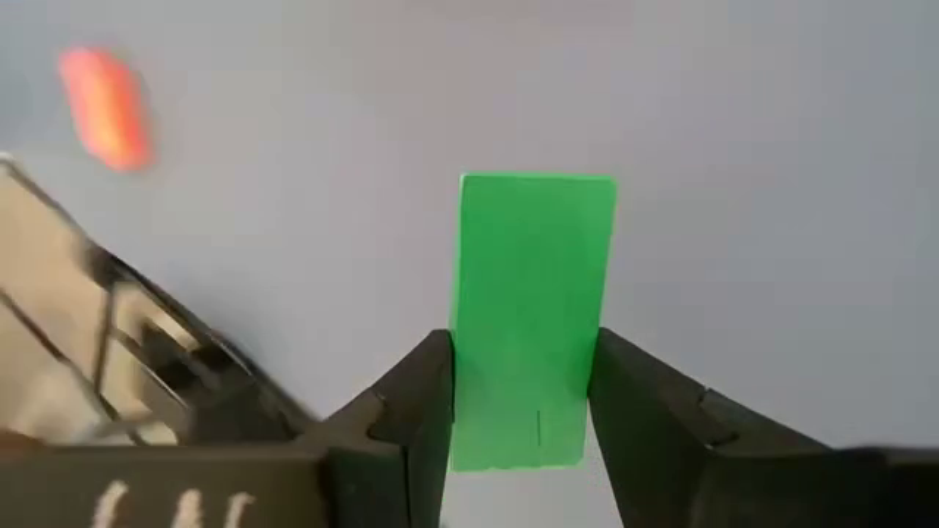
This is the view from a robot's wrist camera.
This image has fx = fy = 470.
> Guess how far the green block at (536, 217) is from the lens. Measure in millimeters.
91 mm
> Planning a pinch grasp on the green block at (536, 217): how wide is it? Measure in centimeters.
2.9 cm
